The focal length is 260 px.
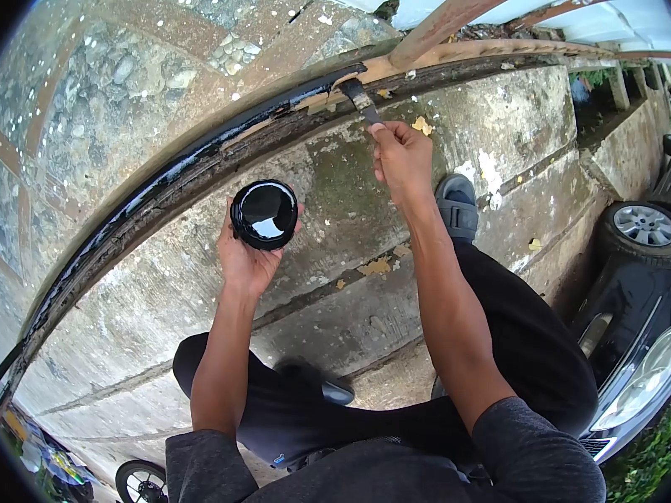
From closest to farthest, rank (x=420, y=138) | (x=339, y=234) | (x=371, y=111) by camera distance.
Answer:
(x=420, y=138)
(x=371, y=111)
(x=339, y=234)

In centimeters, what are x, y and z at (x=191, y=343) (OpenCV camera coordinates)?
(-25.6, 16.4, 38.5)

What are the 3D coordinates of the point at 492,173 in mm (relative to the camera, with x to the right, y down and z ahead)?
(382, -189, 525)

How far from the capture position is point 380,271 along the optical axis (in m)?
0.568

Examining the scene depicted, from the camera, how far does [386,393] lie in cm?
78.5

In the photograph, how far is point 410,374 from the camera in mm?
772

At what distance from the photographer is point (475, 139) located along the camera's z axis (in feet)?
1.569

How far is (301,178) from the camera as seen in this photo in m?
0.446

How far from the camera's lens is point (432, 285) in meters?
0.292

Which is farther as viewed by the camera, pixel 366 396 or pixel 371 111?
pixel 366 396

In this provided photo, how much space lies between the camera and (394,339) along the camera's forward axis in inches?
26.39

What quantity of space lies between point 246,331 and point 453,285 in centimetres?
27.5

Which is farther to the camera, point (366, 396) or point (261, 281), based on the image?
point (366, 396)

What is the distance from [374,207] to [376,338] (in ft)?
1.175

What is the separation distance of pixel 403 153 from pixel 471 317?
0.673 ft

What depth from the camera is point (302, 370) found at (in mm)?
605

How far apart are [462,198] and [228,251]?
1.514ft

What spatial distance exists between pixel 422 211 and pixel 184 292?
0.490 metres

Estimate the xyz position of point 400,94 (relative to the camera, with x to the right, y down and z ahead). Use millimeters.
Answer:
(141, -347, 482)

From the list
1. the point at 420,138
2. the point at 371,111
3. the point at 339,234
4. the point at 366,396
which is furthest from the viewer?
the point at 366,396

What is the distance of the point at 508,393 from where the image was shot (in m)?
0.203

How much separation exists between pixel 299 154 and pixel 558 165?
802 mm
